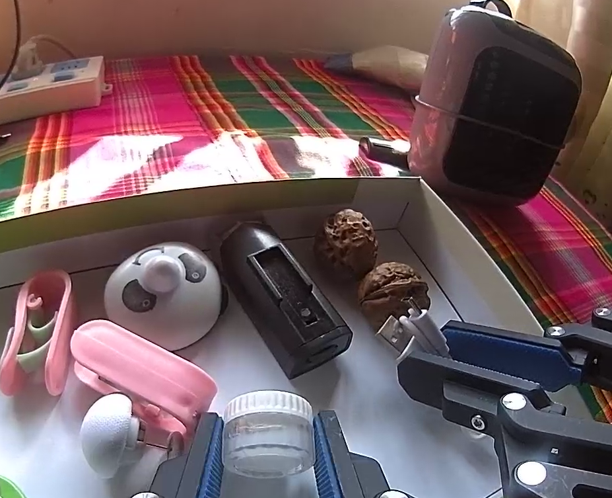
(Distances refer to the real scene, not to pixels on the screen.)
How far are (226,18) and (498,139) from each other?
33.9cm

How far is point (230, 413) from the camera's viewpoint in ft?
0.344

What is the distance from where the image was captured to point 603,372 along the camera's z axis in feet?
0.361

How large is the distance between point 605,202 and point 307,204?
841 millimetres

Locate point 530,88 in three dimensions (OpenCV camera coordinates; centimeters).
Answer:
(14.2, -10.6, 21.6)

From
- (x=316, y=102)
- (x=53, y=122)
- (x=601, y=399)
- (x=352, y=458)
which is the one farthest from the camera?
(x=316, y=102)

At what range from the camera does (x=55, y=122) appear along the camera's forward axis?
257mm

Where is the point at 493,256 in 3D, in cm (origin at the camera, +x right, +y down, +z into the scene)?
(11.7, 0.1, 23.6)

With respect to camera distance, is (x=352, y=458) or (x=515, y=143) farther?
(x=515, y=143)

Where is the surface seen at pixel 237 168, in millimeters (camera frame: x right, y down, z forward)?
(-41, -50, 242)

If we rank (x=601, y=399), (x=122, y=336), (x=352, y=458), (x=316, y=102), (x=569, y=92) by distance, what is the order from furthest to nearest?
(x=316, y=102), (x=569, y=92), (x=601, y=399), (x=122, y=336), (x=352, y=458)

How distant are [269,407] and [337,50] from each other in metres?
0.493

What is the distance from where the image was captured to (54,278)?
0.130 meters

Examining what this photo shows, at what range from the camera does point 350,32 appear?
475 millimetres

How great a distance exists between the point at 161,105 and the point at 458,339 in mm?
277

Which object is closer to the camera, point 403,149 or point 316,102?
point 403,149

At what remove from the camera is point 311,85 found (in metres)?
0.397

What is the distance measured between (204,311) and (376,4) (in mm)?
483

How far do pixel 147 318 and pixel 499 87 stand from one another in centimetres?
22.9

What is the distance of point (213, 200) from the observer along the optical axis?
164mm

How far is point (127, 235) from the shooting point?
154mm

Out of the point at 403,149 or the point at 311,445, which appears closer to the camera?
the point at 311,445

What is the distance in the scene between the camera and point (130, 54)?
0.399 meters
